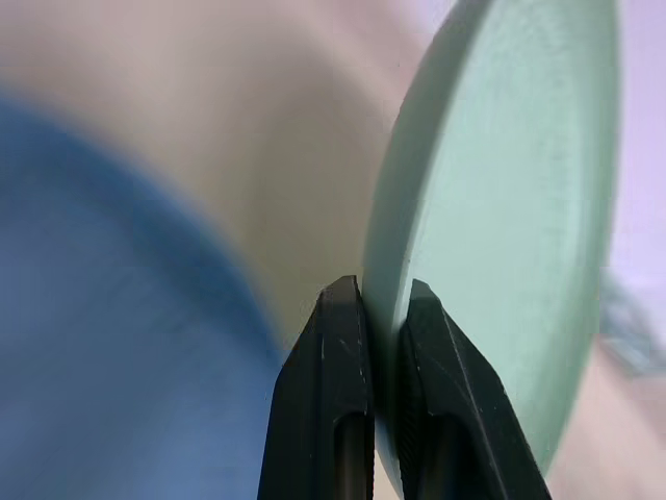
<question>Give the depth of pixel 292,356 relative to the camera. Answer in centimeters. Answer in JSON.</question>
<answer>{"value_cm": 6.8}</answer>
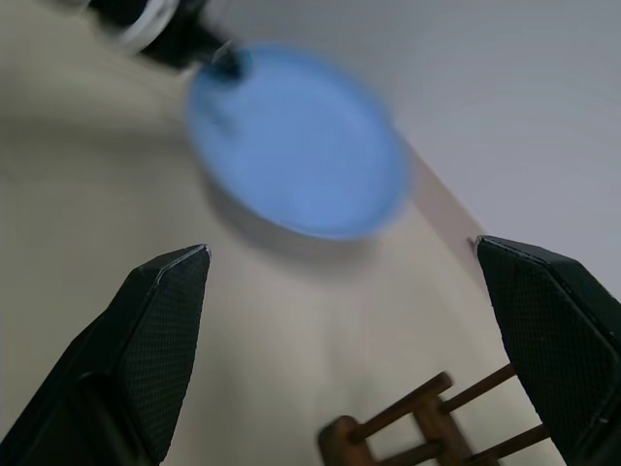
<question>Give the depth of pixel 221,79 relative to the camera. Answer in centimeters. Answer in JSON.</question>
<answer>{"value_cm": 30.0}</answer>
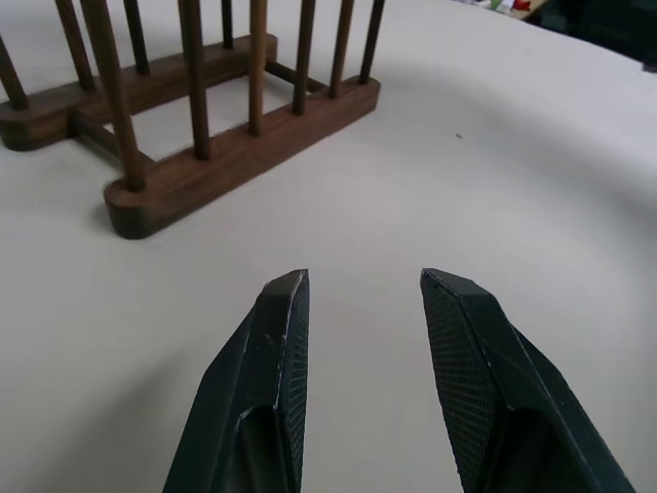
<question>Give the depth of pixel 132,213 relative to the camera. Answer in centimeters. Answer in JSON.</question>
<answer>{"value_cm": 17.7}</answer>
